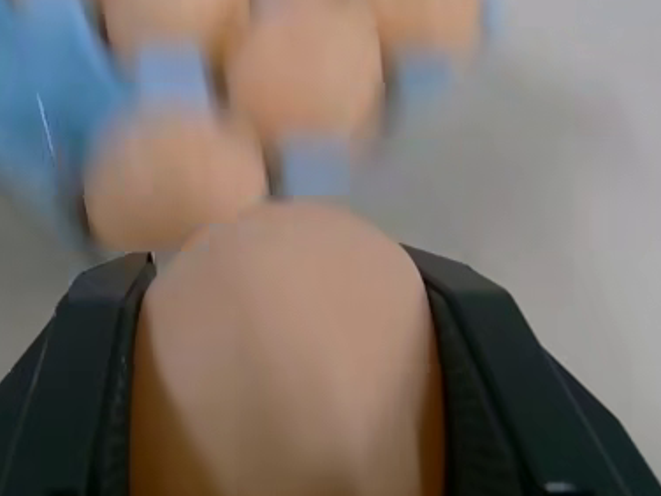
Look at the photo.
1. Please report the distance between the lens and the spot at pixel x=187, y=124.
A. 33 centimetres
B. 16 centimetres
B
2. Between the spot at pixel x=159, y=37 and the spot at pixel x=556, y=375, how far is it?
A. 23 centimetres
B. 32 centimetres
C. 16 centimetres
D. 11 centimetres
C
3. Tell me how far it is between the spot at pixel x=187, y=124 and the spot at pixel x=466, y=387.
A. 6 centimetres
B. 11 centimetres
C. 3 centimetres
D. 21 centimetres
B
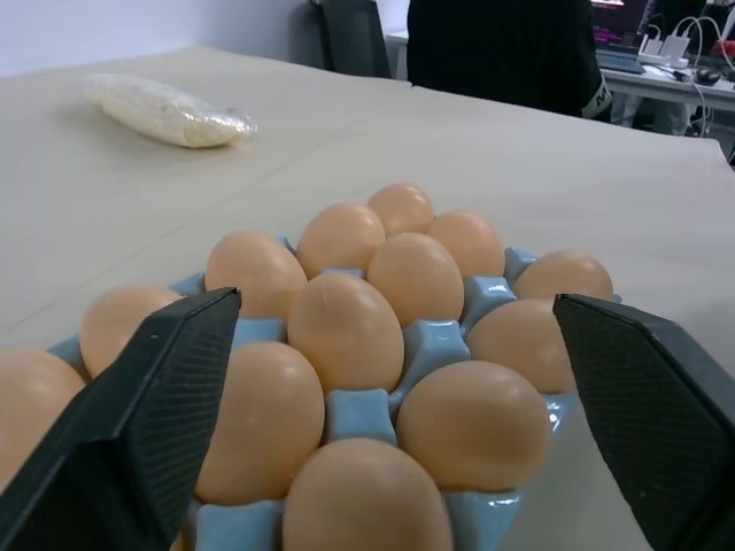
4. Please report the distance between the lens and the spot at pixel x=165, y=482.
A. 10 centimetres
B. 6 centimetres
B
5. Between the spot at pixel x=525, y=319 and the spot at pixel x=165, y=482, how far is it?
A. 14 centimetres
B. 7 centimetres
C. 4 centimetres
D. 2 centimetres
A
6. Tell me how far it is between the spot at pixel x=94, y=366 and the spot at pixel x=175, y=410.
A. 9 centimetres
B. 13 centimetres
A
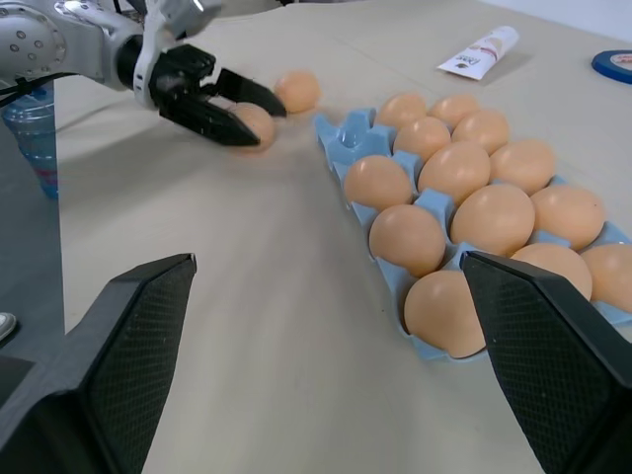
7. Please report the distance between the lens and the spot at pixel x=570, y=183.
A. 32 centimetres
B. 65 centimetres
C. 46 centimetres
D. 92 centimetres
A
8. Between the spot at pixel x=613, y=244 and the spot at pixel x=260, y=159, how far is it?
A. 39 centimetres
B. 26 centimetres
B
9. Tell me how far it is between the spot at pixel x=570, y=183 and the spot at pixel x=80, y=134.
A. 45 centimetres
B. 214 centimetres
C. 98 centimetres
D. 20 centimetres
A
